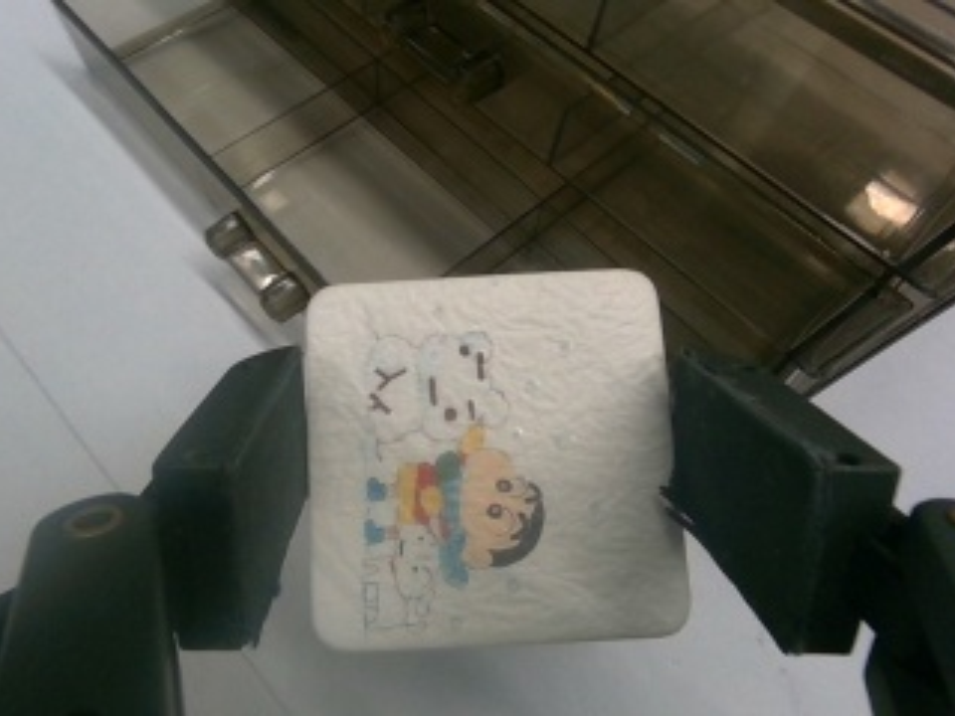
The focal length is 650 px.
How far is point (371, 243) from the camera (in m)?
0.193
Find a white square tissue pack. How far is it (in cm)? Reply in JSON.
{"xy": [499, 541], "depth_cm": 8.5}
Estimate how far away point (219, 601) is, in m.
0.068
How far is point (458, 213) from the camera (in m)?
0.199
